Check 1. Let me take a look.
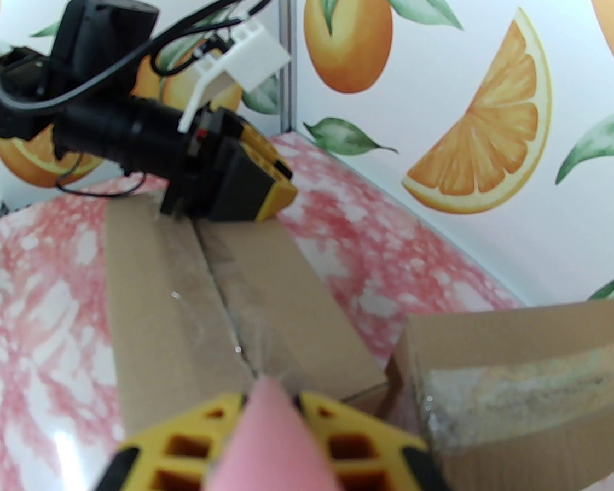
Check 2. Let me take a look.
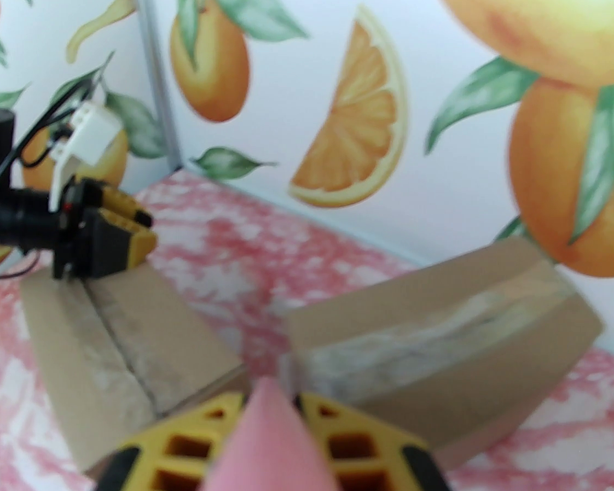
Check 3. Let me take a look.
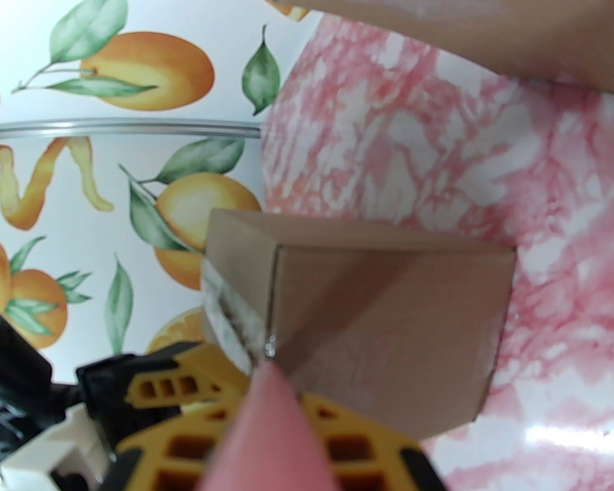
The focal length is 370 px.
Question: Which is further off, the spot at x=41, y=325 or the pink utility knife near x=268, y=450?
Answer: The spot at x=41, y=325.

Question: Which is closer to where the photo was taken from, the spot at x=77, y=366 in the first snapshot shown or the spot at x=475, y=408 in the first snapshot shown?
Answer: The spot at x=475, y=408 in the first snapshot shown.

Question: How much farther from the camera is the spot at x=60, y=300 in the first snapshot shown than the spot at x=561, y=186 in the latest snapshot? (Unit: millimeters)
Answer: 226mm.

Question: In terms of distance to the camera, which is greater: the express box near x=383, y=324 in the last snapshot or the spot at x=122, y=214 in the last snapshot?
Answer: The spot at x=122, y=214 in the last snapshot.

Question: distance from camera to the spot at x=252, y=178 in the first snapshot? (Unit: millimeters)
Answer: Approx. 250mm.

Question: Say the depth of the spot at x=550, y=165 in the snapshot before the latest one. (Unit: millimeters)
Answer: Approx. 340mm.

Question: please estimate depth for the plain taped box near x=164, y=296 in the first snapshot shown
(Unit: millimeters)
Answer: Approx. 204mm.

